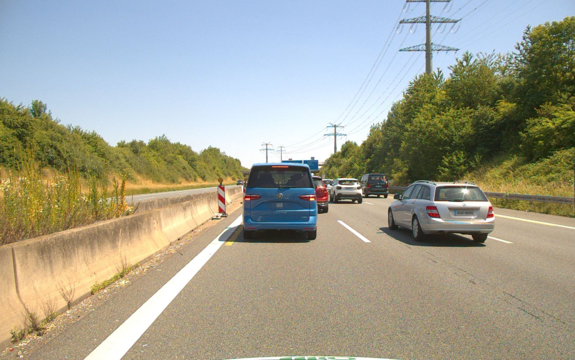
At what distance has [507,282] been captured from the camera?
7.20 metres

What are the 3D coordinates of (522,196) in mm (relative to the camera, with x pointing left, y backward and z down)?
(-12400, -26051, 1024)

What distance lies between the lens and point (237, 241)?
11.6 metres

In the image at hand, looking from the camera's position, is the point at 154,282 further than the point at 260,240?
No

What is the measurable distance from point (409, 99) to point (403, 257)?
2491 inches

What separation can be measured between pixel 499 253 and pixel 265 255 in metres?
4.80

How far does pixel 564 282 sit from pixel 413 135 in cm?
4948

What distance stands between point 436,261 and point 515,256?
1.90 meters

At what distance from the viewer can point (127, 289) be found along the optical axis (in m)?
6.58

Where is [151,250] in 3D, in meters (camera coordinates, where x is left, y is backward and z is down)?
(2.69, -9.26, 1.34)

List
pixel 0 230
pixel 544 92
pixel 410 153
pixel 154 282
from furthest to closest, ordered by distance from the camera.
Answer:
pixel 410 153, pixel 544 92, pixel 154 282, pixel 0 230

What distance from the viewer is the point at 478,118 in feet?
150

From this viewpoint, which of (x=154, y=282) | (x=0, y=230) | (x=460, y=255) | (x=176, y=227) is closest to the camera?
(x=0, y=230)

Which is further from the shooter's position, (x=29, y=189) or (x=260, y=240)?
(x=260, y=240)

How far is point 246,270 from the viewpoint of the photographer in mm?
7980

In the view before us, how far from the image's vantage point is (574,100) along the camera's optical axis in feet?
117

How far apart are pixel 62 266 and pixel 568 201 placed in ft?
72.0

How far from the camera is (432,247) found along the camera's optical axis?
10.7 m

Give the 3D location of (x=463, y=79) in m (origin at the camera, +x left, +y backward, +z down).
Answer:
(-18.83, -53.21, -10.20)

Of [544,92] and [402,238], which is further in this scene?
[544,92]

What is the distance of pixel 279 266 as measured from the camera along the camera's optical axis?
8451 mm

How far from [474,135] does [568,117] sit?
15.0m

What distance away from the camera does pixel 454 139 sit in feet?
155
